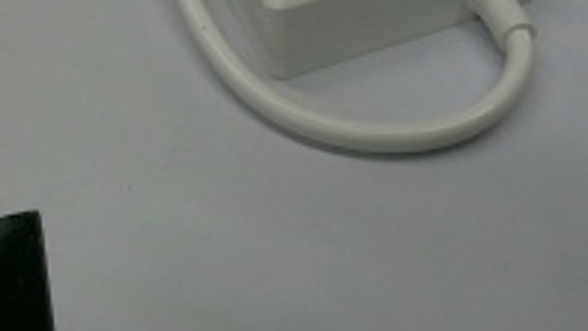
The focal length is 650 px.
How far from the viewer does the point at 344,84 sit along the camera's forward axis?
0.178 m

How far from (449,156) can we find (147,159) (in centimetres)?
7.6

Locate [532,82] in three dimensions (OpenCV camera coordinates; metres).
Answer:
(0.064, -0.022, 0.176)

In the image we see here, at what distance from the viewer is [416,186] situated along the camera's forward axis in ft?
0.513

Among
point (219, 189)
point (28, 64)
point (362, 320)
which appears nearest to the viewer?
point (362, 320)

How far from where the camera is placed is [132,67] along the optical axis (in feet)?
0.609

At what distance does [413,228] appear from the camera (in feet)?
0.490

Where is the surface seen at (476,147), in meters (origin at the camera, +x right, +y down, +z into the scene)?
(0.045, -0.004, 0.163)

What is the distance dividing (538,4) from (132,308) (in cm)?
14.5

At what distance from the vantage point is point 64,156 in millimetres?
166

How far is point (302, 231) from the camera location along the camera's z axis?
0.150 meters

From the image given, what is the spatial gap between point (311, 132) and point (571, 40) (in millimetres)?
82

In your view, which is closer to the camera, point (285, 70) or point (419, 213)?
point (419, 213)

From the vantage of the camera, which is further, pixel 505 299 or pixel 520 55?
pixel 520 55

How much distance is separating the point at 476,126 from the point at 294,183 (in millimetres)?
47

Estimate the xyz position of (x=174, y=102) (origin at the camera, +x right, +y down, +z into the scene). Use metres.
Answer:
(-0.032, -0.017, 0.176)

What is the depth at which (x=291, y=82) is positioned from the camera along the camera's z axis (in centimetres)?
18.0

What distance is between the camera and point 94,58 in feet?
0.618

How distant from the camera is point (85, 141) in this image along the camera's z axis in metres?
0.169

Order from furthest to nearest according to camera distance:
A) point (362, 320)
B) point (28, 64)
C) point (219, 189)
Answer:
1. point (28, 64)
2. point (219, 189)
3. point (362, 320)

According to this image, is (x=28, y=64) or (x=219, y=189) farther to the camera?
(x=28, y=64)

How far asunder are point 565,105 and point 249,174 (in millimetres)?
84

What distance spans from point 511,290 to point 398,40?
0.080 meters
